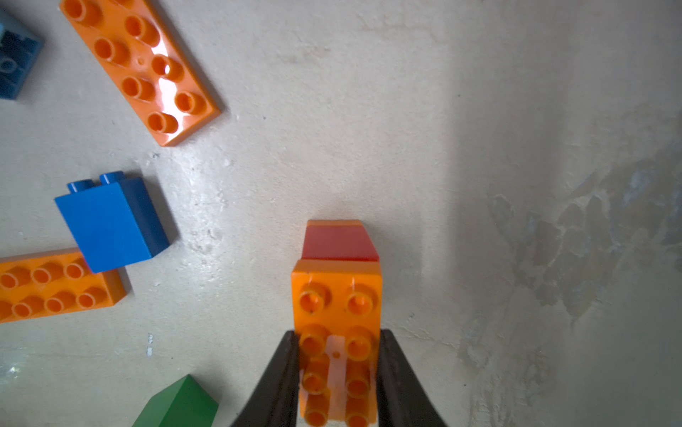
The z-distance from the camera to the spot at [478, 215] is 15.0 centimetres.
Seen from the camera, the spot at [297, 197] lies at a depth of 13.8 centimetres.
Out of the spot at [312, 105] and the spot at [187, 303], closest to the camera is the spot at [312, 105].
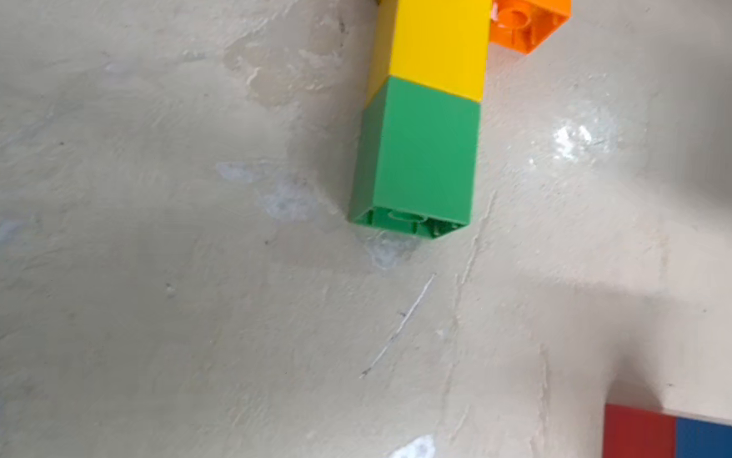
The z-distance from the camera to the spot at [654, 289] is 21.7 centimetres.
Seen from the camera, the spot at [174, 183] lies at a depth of 18.5 centimetres.
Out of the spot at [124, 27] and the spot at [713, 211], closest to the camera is the spot at [124, 27].
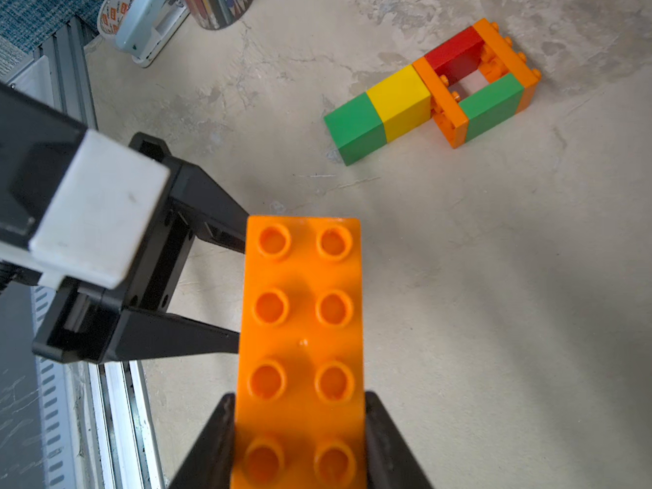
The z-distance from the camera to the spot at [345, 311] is 8.9 centimetres.
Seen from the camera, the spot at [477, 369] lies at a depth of 23.3 centimetres.
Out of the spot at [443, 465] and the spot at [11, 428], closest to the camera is the spot at [443, 465].
